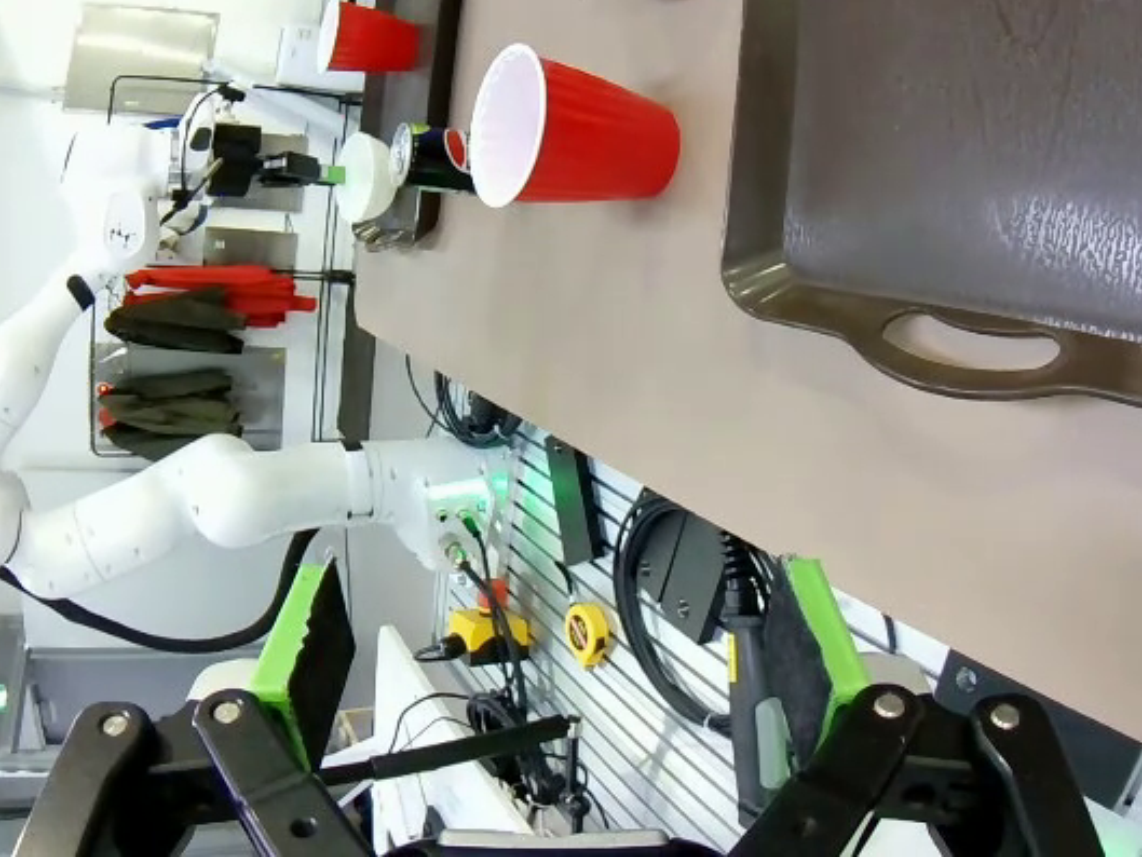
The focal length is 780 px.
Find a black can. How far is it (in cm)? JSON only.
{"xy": [428, 156], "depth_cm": 58.8}
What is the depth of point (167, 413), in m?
3.881
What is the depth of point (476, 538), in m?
0.973
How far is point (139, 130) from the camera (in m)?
0.805
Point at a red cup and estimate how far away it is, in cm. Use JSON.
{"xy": [562, 134], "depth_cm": 41.6}
